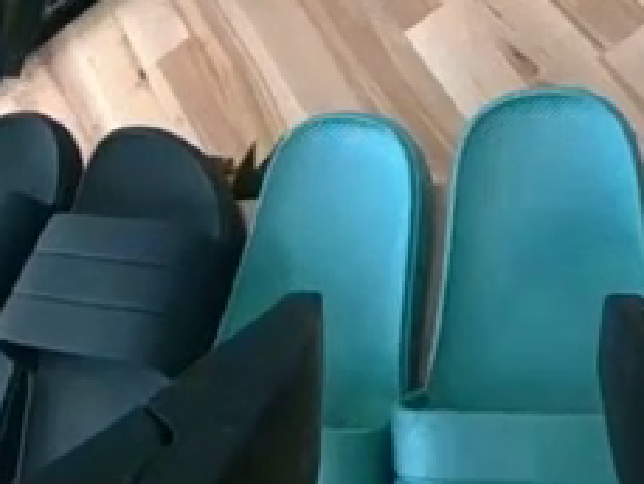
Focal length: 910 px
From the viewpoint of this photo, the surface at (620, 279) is 0.337 metres away.
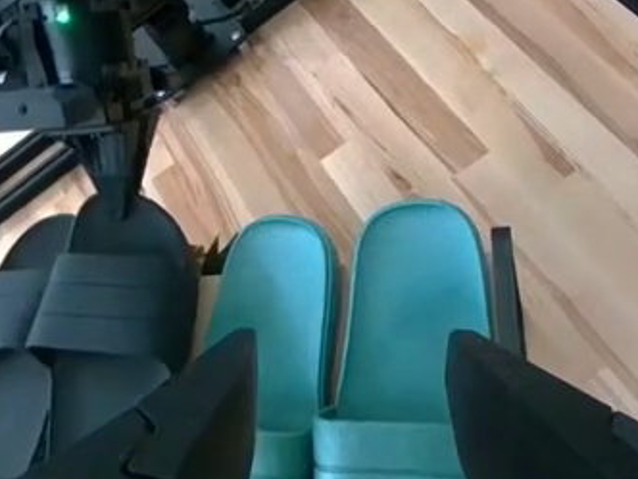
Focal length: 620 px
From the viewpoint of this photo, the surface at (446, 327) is 0.348 metres away.
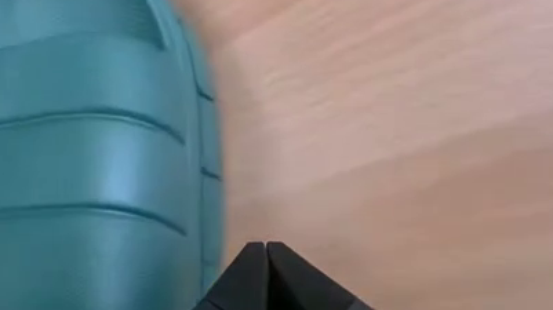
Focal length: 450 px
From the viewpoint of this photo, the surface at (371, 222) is 0.126 metres away.
